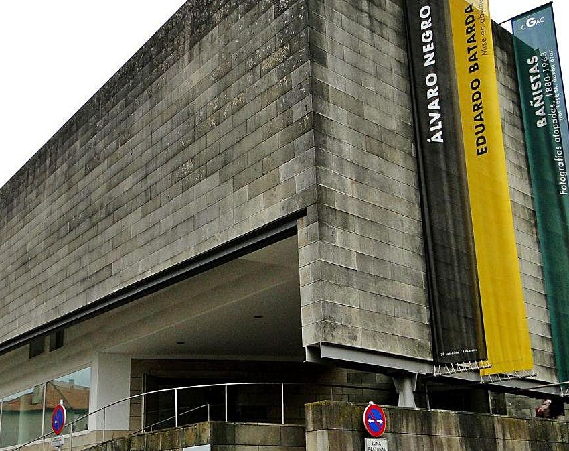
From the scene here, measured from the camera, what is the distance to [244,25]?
18001 mm

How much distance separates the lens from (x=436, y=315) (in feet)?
56.4

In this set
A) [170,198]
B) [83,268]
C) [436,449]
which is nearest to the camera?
[436,449]

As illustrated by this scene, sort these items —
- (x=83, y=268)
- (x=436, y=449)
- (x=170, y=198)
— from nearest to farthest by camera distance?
(x=436, y=449), (x=170, y=198), (x=83, y=268)

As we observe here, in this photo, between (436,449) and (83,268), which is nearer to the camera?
(436,449)

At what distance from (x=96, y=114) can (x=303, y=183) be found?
10.9 meters

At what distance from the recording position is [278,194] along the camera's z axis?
630 inches

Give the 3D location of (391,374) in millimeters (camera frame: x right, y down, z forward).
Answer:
(2249, 3148, 16626)

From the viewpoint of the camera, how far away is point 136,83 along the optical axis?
72.1 ft

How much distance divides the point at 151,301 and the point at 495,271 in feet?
30.4

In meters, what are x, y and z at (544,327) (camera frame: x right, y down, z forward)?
(6.82, 2.67, 20.83)

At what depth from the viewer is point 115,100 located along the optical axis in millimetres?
23009

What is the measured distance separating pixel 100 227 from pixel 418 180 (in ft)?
30.7

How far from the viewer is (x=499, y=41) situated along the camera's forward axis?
23.6m

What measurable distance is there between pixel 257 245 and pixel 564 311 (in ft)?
32.2

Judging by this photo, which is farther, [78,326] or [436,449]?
[78,326]

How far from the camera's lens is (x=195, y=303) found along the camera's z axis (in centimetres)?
2054

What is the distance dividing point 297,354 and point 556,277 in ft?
27.3

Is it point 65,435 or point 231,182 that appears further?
point 65,435

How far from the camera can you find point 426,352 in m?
16.8

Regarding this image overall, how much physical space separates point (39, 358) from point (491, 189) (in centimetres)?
1734

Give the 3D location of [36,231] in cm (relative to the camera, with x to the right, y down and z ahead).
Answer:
(-839, 20, 2645)

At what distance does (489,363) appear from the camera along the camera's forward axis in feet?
57.3
